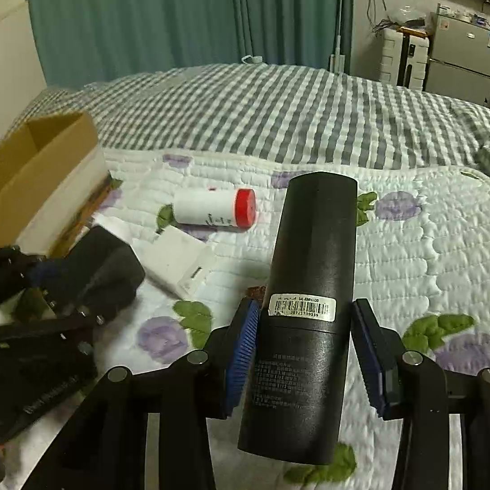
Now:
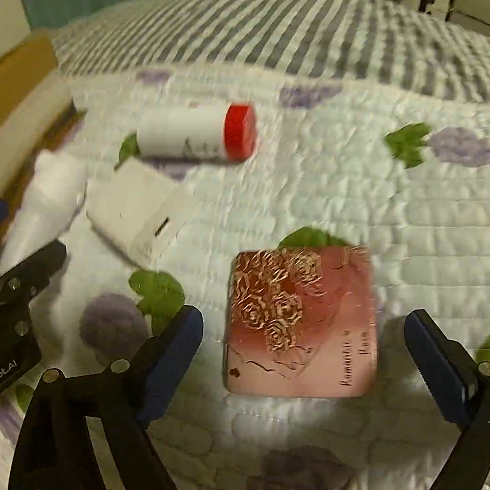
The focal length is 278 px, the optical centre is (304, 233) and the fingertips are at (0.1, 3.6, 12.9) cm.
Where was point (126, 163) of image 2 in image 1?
[166, 228]
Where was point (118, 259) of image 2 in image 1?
[164, 294]
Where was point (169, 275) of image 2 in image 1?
[201, 303]
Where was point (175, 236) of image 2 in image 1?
[204, 279]
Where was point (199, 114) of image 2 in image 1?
[216, 196]
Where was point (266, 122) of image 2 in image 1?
[262, 200]
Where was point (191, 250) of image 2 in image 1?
[214, 288]
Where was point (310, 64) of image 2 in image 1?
[292, 152]
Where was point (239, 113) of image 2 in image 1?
[244, 195]
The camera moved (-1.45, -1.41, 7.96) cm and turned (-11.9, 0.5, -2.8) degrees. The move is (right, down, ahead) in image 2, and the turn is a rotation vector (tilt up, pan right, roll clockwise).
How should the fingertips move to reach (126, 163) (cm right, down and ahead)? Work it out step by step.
Match in image 1: (166, 228)
Lens distortion: too large to triangulate
Depth ≈ 14.0 cm
Right of the camera ≈ -10.9 cm
Down from the camera ≈ -4.3 cm
Offset = (right, down, depth) - fingertips = (-10.9, -4.3, 14.0) - (0.1, 3.6, 12.9) = (-11.0, -7.9, 1.1) cm
Would the fingertips close on that exact spot? no
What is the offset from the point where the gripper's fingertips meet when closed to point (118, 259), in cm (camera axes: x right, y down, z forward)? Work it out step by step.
Match in image 1: (164, 294)
Lens distortion: too large to triangulate
Depth ≈ 13.6 cm
Right of the camera ≈ -10.9 cm
Down from the camera ≈ 1.6 cm
Offset = (right, down, depth) - fingertips = (-10.9, 1.6, 13.6) - (0.1, 3.6, 12.9) = (-11.0, -2.0, 0.7) cm
Would the fingertips close on that exact spot? no
